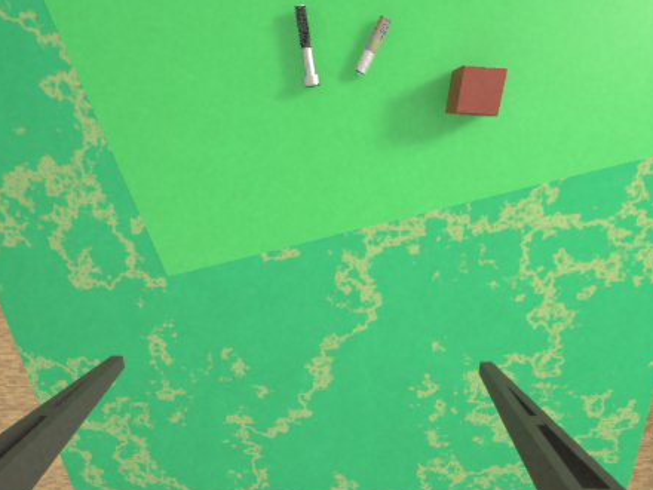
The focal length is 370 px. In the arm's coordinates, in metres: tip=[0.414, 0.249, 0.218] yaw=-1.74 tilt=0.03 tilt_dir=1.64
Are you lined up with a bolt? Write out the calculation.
Bolt: at (306, 48)
Going straight down, the gripper lands at: (333, 195)
Error right in the image ≈ -0.022 m
Error up in the image ≈ 0.124 m
Image right, in the arm's axes = (cos(yaw), sin(yaw)) = (cos(-1.74), sin(-1.74)) = (-0.168, -0.986)
Image up, in the arm's axes = (-sin(yaw), cos(yaw)) = (0.986, -0.168)
Move = error right × image right + error up × image up = -0.022 × (-0.168, -0.986) + 0.124 × (0.986, -0.168) = (0.126, 0.001) m
Goal = tip + move = (0.414, 0.249) + (0.126, 0.001) = (0.540, 0.250) m
Distance to move = √(0.126² + 0.001²) = 0.126 m
Lined up (within 0.02 m)? 0.126 ≥ 0.02, so no
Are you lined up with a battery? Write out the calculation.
Battery: at (373, 45)
Going straight down, the gripper lands at: (333, 195)
Error right in the image ≈ 0.032 m
Error up in the image ≈ 0.126 m
Image right, in the arm's axes = (cos(yaw), sin(yaw)) = (cos(-1.74), sin(-1.74)) = (-0.168, -0.986)
Image up, in the arm's axes = (-sin(yaw), cos(yaw)) = (0.986, -0.168)
Move = error right × image right + error up × image up = 0.032 × (-0.168, -0.986) + 0.126 × (0.986, -0.168) = (0.119, -0.053) m
Goal = tip + move = (0.414, 0.249) + (0.119, -0.053) = (0.533, 0.196) m
Distance to move = √(0.119² + (-0.053)²) = 0.130 m
Lined up (within 0.02 m)? 0.130 ≥ 0.02, so no
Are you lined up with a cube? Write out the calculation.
Cube: at (475, 91)
Going straight down, the gripper lands at: (333, 195)
Error right in the image ≈ 0.111 m
Error up in the image ≈ 0.090 m
Image right, in the arm's axes = (cos(yaw), sin(yaw)) = (cos(-1.74), sin(-1.74)) = (-0.168, -0.986)
Image up, in the arm's axes = (-sin(yaw), cos(yaw)) = (0.986, -0.168)
Move = error right × image right + error up × image up = 0.111 × (-0.168, -0.986) + 0.090 × (0.986, -0.168) = (0.070, -0.125) m
Goal = tip + move = (0.414, 0.249) + (0.070, -0.125) = (0.484, 0.124) m
Distance to move = √(0.070² + (-0.125)²) = 0.143 m
Lined up (within 0.02 m)? 0.143 ≥ 0.02, so no
